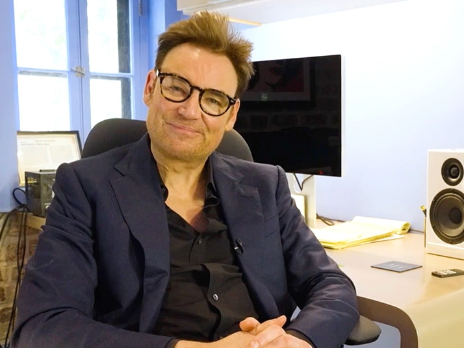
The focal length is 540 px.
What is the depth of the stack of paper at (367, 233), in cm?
196.1
